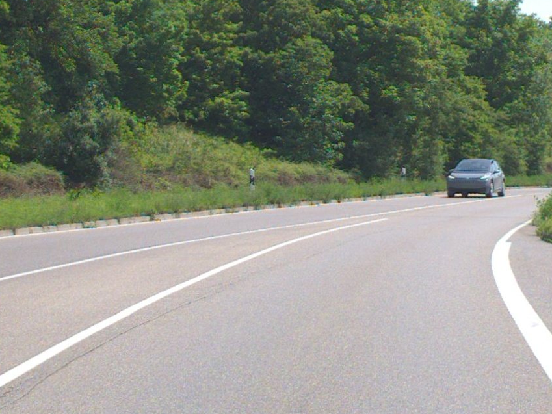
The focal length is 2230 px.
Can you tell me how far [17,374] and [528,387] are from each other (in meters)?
3.61

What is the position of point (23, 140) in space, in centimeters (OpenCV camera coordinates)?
(-742, -195, 6573)

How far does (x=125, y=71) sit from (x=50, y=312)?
51.7m

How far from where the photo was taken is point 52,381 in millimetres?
15300

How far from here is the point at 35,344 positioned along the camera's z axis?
18226 mm

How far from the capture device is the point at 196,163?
256ft

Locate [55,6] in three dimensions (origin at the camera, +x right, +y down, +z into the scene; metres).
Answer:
(-6.86, -6.18, 69.37)

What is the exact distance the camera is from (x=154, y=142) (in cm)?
7463

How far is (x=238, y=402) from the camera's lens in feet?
45.8

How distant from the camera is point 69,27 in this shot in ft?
230

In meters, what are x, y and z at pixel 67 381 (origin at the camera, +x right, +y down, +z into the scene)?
(-1.42, 1.19, 15.30)

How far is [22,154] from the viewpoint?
6666 cm

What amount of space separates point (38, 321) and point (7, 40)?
43.1 m

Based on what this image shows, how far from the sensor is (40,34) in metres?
68.4

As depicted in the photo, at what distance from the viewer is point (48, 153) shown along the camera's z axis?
70.3m
